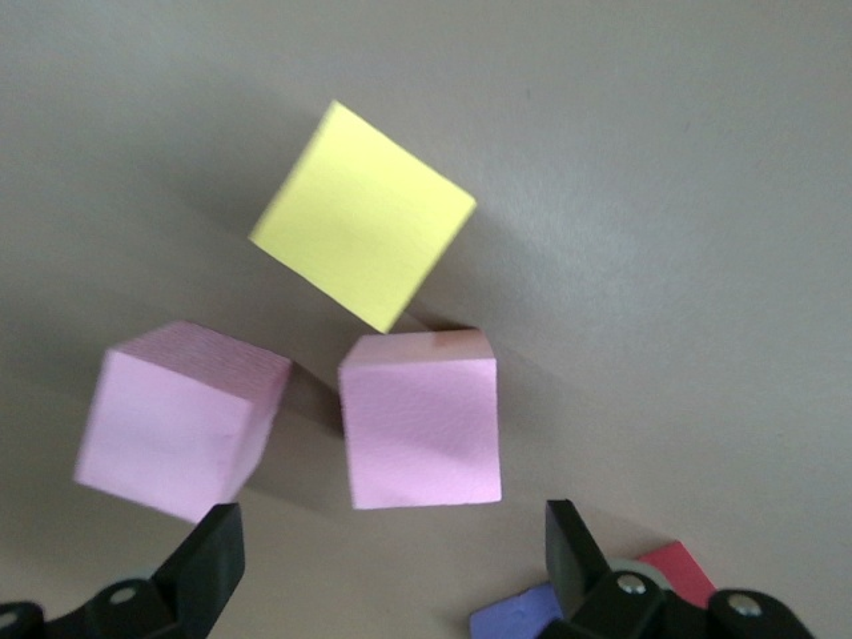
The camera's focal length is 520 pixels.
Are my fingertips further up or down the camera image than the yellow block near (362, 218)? Down
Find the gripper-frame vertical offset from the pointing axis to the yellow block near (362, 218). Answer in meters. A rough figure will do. Up: 0.09 meters
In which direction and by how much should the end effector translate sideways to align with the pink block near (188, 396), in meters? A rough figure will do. Left: 0.09 meters
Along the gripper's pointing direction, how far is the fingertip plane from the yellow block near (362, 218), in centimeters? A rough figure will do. About 4 centimeters
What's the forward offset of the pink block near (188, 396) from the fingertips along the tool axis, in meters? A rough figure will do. About 0.05 meters
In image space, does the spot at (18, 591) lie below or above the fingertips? Below
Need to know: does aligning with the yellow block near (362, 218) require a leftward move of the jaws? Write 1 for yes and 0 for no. 1
